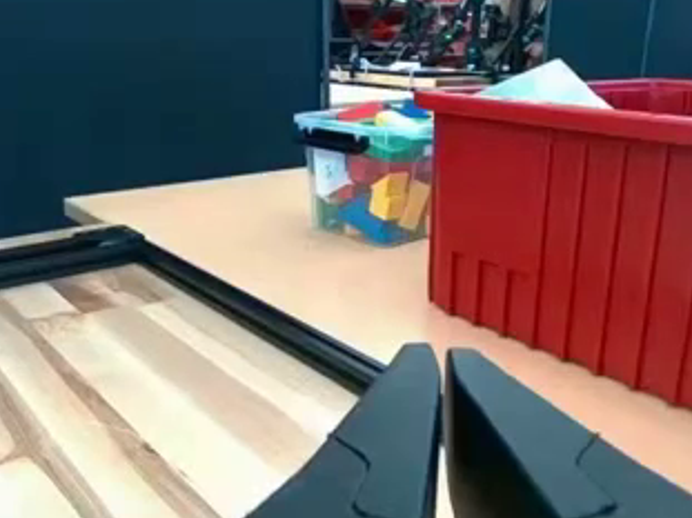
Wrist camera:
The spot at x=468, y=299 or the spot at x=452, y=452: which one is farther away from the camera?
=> spot at x=468, y=299
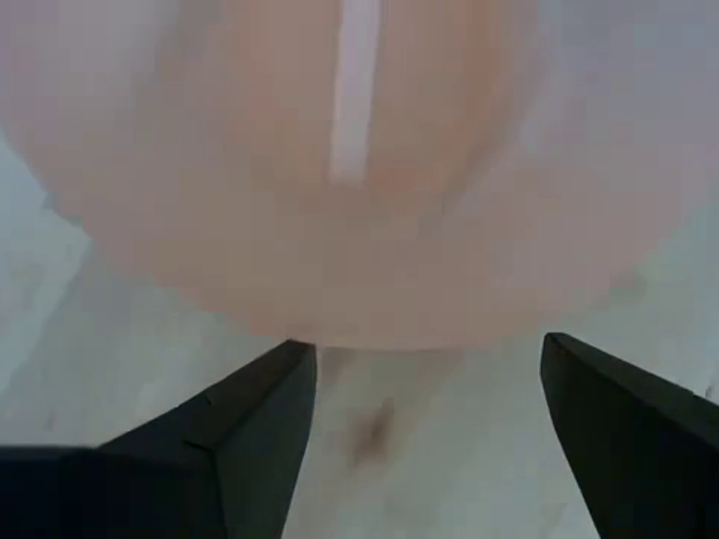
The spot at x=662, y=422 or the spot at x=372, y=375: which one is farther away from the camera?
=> spot at x=372, y=375
